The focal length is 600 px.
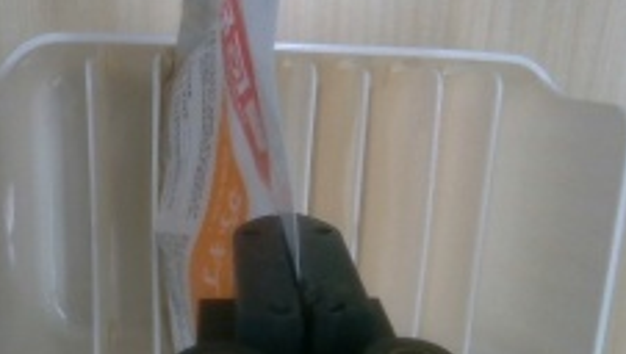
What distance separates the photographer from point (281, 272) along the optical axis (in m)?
0.093

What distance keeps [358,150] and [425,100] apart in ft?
0.134

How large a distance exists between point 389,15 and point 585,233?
0.133m

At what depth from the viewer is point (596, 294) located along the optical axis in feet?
0.824

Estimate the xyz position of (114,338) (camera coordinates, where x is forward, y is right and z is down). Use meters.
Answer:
(0.280, -0.097, 0.079)

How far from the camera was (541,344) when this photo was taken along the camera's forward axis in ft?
0.877

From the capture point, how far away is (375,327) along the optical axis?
0.083m

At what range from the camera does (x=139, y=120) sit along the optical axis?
0.272 metres

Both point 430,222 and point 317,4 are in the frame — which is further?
point 430,222

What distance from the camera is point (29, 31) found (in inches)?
10.05

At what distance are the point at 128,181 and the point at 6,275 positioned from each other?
0.073 meters

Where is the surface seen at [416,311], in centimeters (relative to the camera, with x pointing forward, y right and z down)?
(32.6, 5.4, 7.2)

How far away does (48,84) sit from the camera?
0.855 feet

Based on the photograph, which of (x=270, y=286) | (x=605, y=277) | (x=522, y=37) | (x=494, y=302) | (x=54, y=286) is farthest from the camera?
(x=522, y=37)

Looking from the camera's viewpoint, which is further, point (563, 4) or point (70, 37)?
point (563, 4)

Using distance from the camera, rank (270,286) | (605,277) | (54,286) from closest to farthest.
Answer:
(270,286) → (605,277) → (54,286)

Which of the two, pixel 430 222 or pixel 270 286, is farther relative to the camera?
pixel 430 222

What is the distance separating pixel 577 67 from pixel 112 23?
237mm

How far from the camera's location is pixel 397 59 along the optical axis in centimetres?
26.3

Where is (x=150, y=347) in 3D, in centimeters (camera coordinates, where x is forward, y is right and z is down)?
(28.3, -7.9, 8.4)

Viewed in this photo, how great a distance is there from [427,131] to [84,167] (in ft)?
0.552

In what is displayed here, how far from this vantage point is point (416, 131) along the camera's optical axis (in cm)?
31.2

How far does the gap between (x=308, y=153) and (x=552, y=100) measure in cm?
10.6
